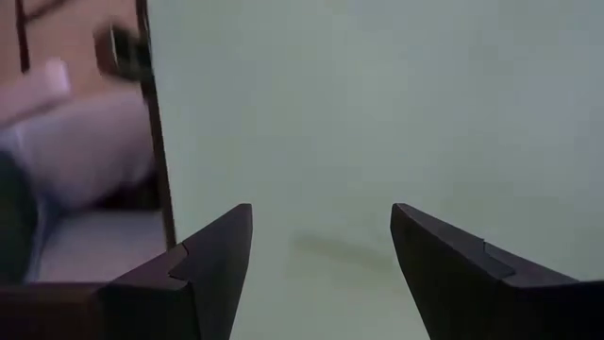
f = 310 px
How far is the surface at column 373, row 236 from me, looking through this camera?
247 mm
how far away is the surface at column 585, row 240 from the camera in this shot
200 mm
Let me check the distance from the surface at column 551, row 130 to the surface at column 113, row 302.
263 mm
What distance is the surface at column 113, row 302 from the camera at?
36 mm
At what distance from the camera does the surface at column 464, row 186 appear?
226 mm
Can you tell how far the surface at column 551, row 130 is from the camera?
209 mm
